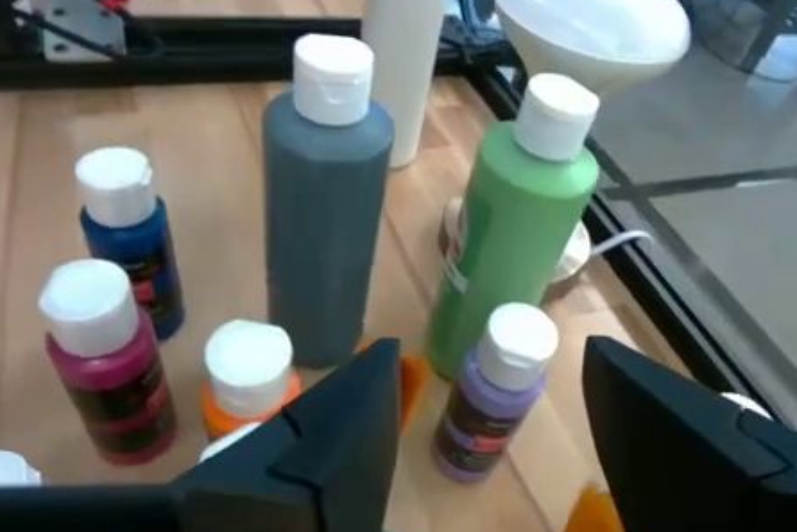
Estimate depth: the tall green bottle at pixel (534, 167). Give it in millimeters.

220

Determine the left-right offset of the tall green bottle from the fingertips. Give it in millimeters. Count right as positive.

+21

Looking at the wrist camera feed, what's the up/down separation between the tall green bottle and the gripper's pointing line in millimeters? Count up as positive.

+13

